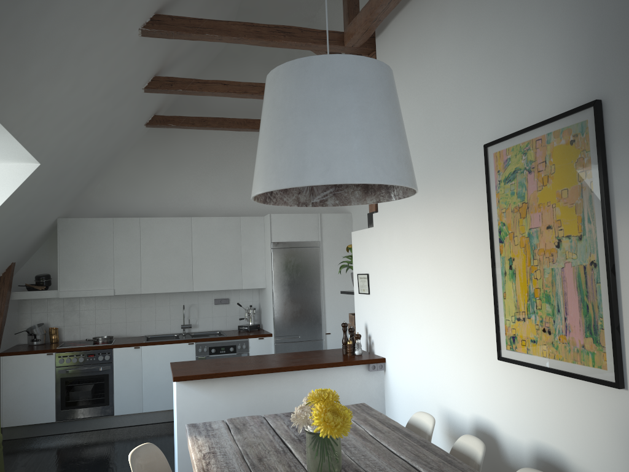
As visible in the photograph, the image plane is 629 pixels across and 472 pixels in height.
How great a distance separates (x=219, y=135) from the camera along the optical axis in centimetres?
729

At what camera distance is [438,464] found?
237 centimetres

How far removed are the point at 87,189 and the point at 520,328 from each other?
213 inches

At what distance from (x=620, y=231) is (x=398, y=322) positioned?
2.19 metres

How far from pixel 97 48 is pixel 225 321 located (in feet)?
13.9

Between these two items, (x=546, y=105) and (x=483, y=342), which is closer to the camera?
(x=546, y=105)

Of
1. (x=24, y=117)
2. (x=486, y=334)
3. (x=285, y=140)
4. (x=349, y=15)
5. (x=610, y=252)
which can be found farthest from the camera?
(x=349, y=15)

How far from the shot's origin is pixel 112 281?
635cm

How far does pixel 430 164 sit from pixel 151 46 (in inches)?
103

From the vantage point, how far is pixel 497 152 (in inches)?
115

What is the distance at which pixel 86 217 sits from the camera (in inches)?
266

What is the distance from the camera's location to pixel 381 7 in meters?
3.85

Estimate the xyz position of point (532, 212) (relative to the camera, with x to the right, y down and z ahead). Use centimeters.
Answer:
(106, -12, 265)

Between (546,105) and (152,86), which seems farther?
(152,86)

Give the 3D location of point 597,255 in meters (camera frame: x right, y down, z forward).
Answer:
(1.18, 0.08, 2.27)

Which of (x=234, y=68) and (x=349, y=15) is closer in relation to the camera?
(x=349, y=15)

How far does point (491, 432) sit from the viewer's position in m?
3.06

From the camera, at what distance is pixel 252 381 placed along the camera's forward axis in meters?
4.18

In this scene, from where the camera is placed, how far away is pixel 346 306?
269 inches

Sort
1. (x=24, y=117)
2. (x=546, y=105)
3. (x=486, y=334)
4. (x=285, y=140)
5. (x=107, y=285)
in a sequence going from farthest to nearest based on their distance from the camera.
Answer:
(x=107, y=285), (x=24, y=117), (x=486, y=334), (x=546, y=105), (x=285, y=140)

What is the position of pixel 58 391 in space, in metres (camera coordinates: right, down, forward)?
(-2.75, 1.66, 5.85)

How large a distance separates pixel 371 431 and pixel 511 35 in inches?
86.5

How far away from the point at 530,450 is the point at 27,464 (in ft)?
14.4
